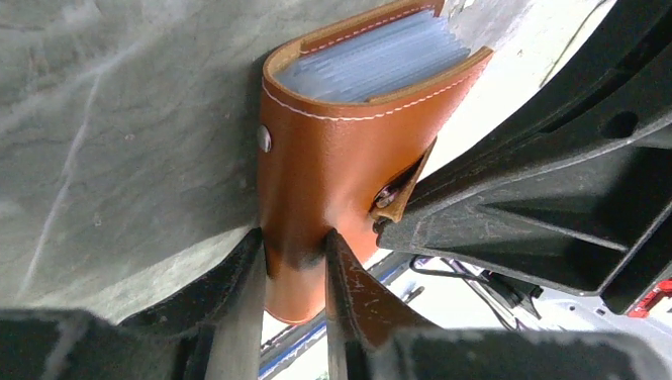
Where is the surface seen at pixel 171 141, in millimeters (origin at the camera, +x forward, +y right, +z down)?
(97, -37, -11)

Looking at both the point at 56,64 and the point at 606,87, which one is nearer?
the point at 56,64

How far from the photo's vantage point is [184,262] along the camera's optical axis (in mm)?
141

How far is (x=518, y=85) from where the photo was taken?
0.32 m

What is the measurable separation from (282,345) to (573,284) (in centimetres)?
25.3

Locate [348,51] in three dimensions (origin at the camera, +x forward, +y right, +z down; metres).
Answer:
(0.112, 0.003, -0.036)

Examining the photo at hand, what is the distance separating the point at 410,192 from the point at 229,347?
89 mm

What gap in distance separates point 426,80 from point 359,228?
0.06m

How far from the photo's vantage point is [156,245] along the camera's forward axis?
0.12 m

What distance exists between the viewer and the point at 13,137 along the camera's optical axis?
6.9 centimetres

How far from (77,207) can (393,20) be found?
0.308 ft

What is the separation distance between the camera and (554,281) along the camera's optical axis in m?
0.16

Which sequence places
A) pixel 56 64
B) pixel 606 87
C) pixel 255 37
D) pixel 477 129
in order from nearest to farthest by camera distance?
pixel 56 64, pixel 255 37, pixel 606 87, pixel 477 129

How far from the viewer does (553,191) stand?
0.14 meters

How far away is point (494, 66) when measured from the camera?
242mm

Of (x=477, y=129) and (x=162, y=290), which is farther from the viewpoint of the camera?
(x=477, y=129)

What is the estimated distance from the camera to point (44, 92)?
6.7 cm

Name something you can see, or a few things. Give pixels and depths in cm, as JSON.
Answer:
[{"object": "card holder", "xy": [333, 157], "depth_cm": 10.8}]
